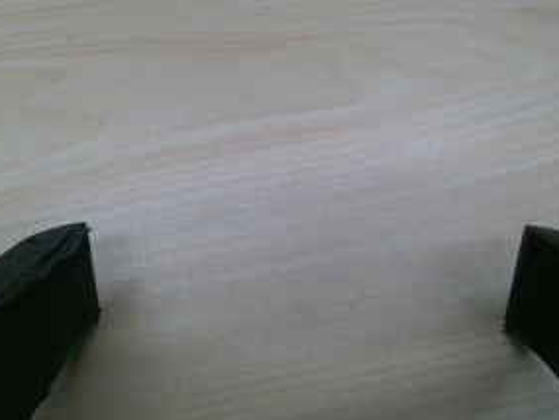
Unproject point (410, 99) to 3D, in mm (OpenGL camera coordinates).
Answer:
(39, 33, -129)

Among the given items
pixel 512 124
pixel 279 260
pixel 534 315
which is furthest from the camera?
pixel 512 124

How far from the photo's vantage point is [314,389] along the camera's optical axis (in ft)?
0.300

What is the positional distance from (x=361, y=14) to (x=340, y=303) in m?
0.099

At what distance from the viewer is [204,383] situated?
0.091 meters

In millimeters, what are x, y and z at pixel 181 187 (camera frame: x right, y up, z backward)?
(-26, 6, -113)

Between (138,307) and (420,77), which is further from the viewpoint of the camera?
(420,77)

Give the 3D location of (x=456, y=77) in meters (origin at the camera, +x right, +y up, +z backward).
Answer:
(0.054, 0.041, -0.134)

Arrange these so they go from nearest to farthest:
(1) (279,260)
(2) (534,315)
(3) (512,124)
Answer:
(2) (534,315) → (1) (279,260) → (3) (512,124)

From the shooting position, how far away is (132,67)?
0.431ft

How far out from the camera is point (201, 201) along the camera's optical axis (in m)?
0.111

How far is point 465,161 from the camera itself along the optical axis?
12.0 cm

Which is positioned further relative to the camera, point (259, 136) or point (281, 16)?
point (281, 16)

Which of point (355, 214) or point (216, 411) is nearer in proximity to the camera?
point (216, 411)

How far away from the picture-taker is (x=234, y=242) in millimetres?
106

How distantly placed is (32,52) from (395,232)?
0.124 metres

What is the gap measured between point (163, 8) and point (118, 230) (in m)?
0.082

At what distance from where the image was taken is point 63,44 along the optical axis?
135 mm

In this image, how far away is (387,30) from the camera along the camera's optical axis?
0.465 ft

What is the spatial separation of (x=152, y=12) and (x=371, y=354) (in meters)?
0.126

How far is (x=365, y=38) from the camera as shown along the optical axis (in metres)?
0.140

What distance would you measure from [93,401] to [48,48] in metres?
0.109
